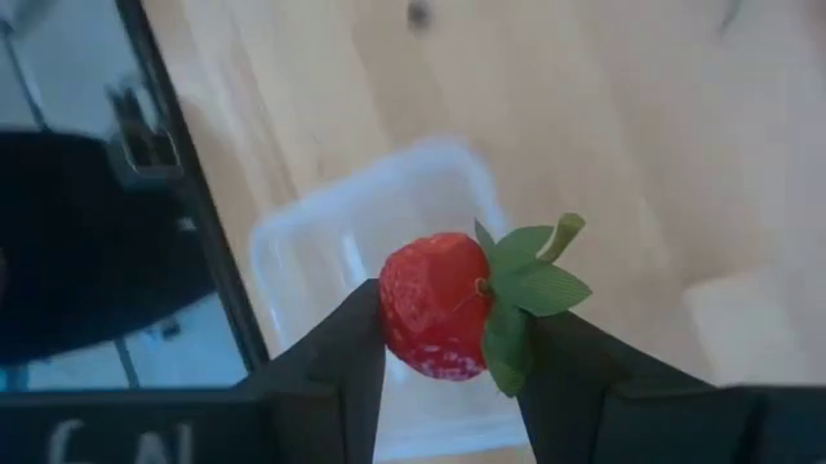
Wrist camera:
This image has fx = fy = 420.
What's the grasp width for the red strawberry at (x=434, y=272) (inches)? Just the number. 0.9
